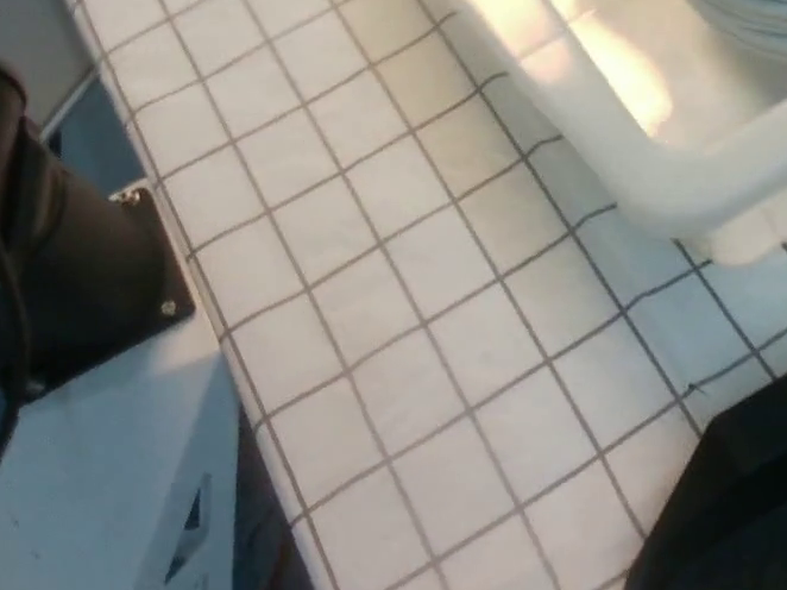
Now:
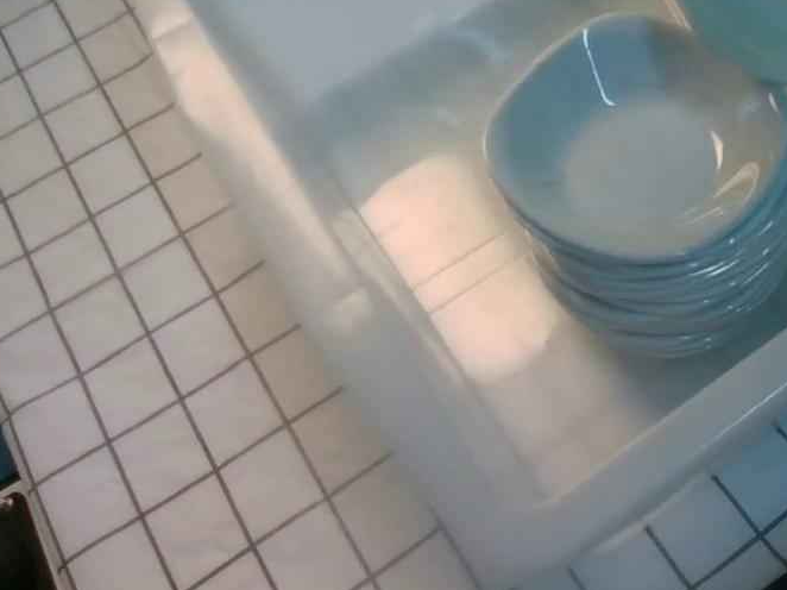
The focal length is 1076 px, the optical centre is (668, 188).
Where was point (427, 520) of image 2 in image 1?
[556, 226]
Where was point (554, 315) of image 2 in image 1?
[690, 35]
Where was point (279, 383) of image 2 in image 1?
[403, 93]
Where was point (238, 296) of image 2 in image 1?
[358, 8]
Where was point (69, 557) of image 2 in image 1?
[197, 246]
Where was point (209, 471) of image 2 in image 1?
[335, 173]
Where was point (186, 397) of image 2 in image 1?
[309, 103]
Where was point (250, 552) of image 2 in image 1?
[378, 249]
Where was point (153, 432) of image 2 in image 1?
[278, 134]
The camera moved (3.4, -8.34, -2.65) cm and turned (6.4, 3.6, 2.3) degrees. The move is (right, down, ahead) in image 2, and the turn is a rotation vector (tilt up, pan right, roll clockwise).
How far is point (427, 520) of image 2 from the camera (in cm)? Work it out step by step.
Same point in image 1: (556, 226)
Lens distortion: small
Without the rotation = (556, 226) rotated by (-6.4, -3.6, -2.3) degrees = (490, 354)
Shift in y = 354 − 520 = -166 px
Pixels from centre = 354 − 188 = 166 px
Depth = (focal length × move down − pixels from centre × move ahead) / shift = (1076 × (-8.34) − 166 × (-2.65)) / (-166) = (-8973.84 − (-439.9)) / (-166) = -8533.94 / (-166) = 51.4 cm
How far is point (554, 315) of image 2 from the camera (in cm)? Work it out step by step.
Same point in image 1: (690, 35)
Lens distortion: small
Without the rotation = (690, 35) rotated by (-6.4, -3.6, -2.3) degrees = (619, 157)
Shift in y = 157 − 315 = -158 px
Pixels from centre = 157 − 188 = -31 px
Depth = (focal length × move down − pixels from centre × move ahead) / shift = (1076 × (-8.34) − (-31) × (-2.65)) / (-158) = (-8973.84 − 82.15) / (-158) = -9055.99 / (-158) = 57.3 cm
